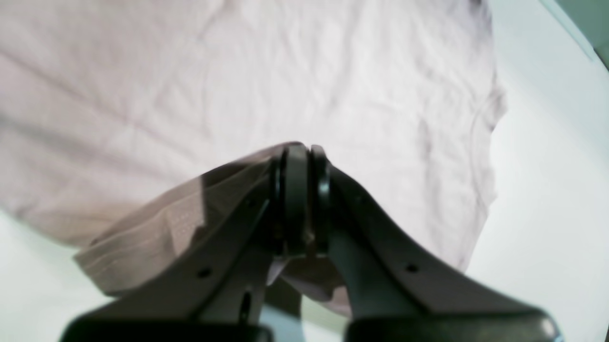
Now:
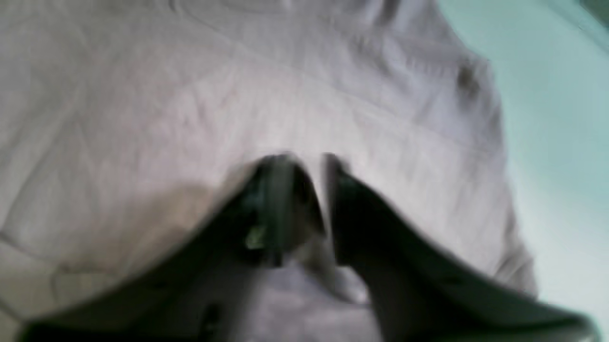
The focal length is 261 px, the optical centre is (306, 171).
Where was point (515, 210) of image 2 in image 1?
[496, 81]
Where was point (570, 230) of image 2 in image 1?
[522, 101]
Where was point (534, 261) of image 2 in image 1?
[503, 110]
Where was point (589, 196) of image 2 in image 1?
[533, 88]
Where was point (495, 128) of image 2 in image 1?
[489, 33]
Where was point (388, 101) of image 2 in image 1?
out of view
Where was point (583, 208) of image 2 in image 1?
[529, 93]
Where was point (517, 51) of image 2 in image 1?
out of view
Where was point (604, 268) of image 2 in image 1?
[536, 127]
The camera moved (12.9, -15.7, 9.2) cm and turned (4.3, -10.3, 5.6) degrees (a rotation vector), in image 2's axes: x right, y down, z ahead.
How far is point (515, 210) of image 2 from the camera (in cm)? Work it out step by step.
Same point in image 1: (496, 81)
Lens distortion: small
With the camera's turn undone = (496, 81) rotated by (-4.3, 10.3, -5.6) degrees = (561, 67)
Parallax in y = 67 - 210 = -143 px
Pixels from centre = 67 - 171 = -104 px
Depth = (focal length * move down - pixels from centre * move ahead) / parallax = (261 * (-15.7) - (-104) * 9.2) / (-143) = (-4097.7 - (-956.8)) / (-143) = -3140.9 / (-143) = 22.0 cm
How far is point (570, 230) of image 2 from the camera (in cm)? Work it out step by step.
Same point in image 1: (522, 101)
Lens distortion: small
With the camera's turn undone = (522, 101) rotated by (-4.3, 10.3, -5.6) degrees = (600, 84)
Parallax in y = 84 - 230 = -146 px
Pixels from centre = 84 - 171 = -87 px
Depth = (focal length * move down - pixels from centre * move ahead) / parallax = (261 * (-15.7) - (-87) * 9.2) / (-146) = (-4097.7 - (-800.4)) / (-146) = -3297.3 / (-146) = 22.6 cm
